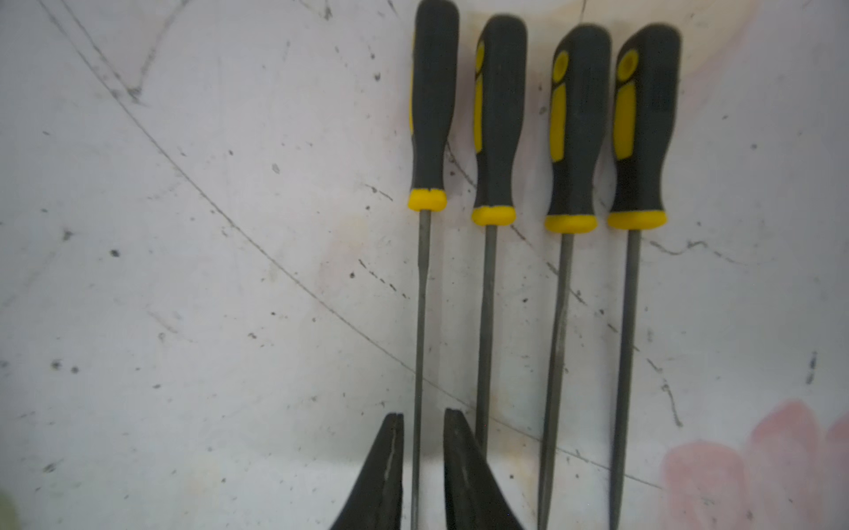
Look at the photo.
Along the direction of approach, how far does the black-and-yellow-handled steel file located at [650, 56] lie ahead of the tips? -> 5.0cm
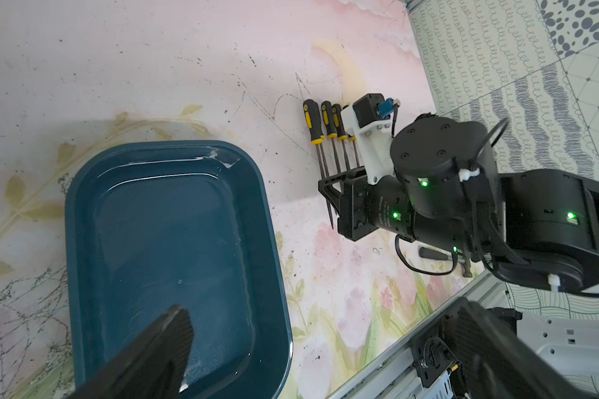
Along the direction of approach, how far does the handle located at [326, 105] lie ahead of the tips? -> 40.9cm
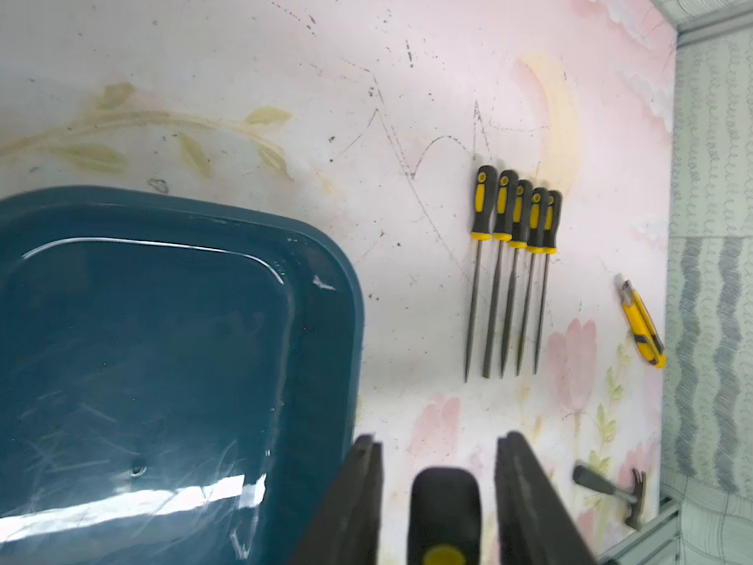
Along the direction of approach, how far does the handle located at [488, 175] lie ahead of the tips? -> 28.5cm
